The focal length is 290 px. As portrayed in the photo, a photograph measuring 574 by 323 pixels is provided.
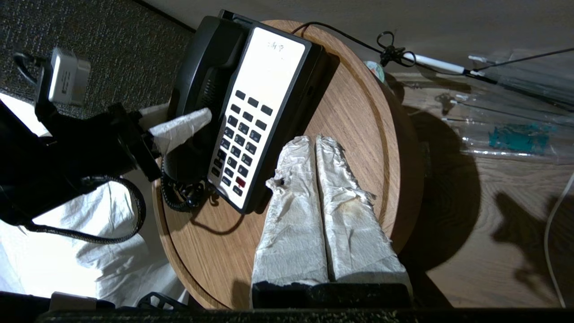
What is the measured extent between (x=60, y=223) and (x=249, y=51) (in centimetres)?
54.5

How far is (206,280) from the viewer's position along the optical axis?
427mm

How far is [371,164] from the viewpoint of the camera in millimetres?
283

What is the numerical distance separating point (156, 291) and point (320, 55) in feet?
2.389

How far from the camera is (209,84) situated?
1.088ft

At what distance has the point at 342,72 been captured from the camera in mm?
303

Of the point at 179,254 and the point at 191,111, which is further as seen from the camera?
the point at 179,254

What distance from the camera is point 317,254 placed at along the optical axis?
0.246ft

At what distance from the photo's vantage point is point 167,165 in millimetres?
369

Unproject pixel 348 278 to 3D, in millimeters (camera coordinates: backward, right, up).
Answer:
(-71, 15, -28)

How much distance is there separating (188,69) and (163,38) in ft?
1.175

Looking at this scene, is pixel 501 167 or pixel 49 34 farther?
pixel 501 167

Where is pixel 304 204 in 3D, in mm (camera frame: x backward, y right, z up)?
(-88, 5, -12)

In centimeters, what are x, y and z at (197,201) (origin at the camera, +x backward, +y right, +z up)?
(-43.0, -13.2, -5.6)

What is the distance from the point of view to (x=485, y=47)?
0.507 m

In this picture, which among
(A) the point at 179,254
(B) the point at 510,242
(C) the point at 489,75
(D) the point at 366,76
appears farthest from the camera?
(B) the point at 510,242

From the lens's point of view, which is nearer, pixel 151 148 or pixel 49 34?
pixel 151 148

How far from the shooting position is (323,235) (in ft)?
0.267

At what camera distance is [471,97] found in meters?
0.644

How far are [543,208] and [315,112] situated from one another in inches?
26.05

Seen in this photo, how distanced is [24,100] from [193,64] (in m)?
0.358

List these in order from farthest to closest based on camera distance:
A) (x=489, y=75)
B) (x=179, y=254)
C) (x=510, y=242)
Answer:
1. (x=510, y=242)
2. (x=489, y=75)
3. (x=179, y=254)

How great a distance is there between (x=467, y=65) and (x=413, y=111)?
22.2 cm
